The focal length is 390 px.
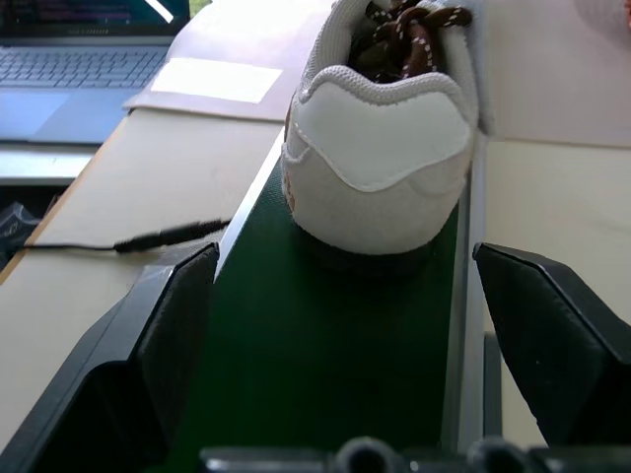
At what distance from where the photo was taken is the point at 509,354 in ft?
0.283

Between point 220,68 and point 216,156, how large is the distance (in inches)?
4.93

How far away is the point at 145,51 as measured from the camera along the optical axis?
475 mm

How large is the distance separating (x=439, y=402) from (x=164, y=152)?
245 millimetres

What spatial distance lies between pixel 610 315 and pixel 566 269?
0.042ft

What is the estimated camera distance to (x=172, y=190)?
0.254m

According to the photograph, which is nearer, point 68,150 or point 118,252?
point 118,252

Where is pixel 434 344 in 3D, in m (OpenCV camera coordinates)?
(0.042, 0.037, 0.136)

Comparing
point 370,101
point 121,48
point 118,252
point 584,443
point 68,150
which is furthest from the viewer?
point 121,48

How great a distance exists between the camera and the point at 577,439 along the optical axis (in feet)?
0.215

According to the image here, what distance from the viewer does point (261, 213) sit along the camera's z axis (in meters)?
0.181

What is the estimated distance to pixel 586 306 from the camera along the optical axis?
0.067 m

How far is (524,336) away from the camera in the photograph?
0.080m

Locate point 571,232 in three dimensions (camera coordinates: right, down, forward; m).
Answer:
(0.148, -0.003, 0.222)

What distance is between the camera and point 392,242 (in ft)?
0.435

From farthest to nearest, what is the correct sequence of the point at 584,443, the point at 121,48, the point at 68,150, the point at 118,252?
the point at 121,48 > the point at 68,150 > the point at 118,252 > the point at 584,443

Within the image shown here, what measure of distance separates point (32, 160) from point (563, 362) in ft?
1.351

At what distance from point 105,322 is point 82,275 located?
17.8 cm

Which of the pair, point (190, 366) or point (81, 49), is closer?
point (190, 366)

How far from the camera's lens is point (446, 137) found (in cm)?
11.0

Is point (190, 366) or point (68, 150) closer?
point (190, 366)

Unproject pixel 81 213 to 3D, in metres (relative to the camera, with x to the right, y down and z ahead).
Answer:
(-0.148, -0.016, 0.244)

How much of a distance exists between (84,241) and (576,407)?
0.808 ft
